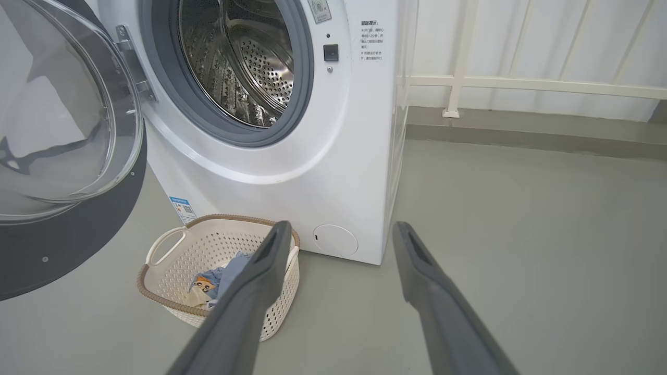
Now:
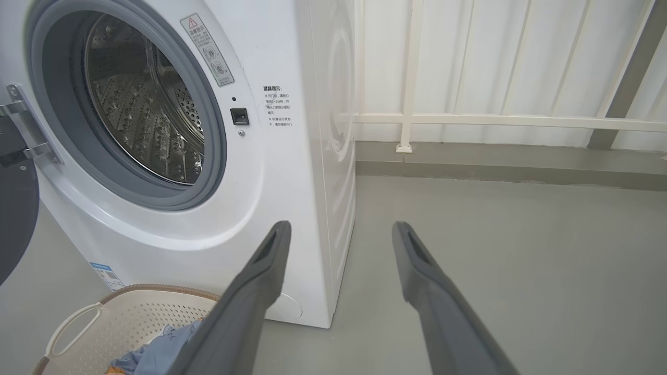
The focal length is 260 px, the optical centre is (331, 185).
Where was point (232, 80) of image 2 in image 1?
[329, 17]
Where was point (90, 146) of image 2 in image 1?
[182, 86]
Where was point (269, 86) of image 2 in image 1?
[366, 20]
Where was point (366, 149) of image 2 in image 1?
[412, 112]
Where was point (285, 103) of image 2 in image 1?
[379, 37]
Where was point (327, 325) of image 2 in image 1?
[378, 262]
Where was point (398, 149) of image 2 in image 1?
[445, 113]
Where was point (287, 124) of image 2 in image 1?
[377, 58]
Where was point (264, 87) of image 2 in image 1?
[362, 22]
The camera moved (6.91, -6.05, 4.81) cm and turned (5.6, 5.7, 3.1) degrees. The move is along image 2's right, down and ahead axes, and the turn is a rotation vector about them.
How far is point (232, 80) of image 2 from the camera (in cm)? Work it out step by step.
In image 1: (329, 17)
Lens distortion: small
Corrected for the turn = (329, 17) rotated by (-5.6, -5.7, -3.1) degrees = (296, 51)
Shift in x = 296 - 232 = 64 px
Pixels from centre = 296 - 331 = -35 px
Depth = (focal length * move right - pixels from centre * move ahead) / shift = (260 * 6.91 - (-35) * 4.81) / 64 = (1796.6 - (-168.35)) / 64 = 1964.95 / 64 = 30.7 cm
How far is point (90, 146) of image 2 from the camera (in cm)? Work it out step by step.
In image 1: (182, 86)
Lens distortion: too large to triangulate
Depth ≈ 43.7 cm
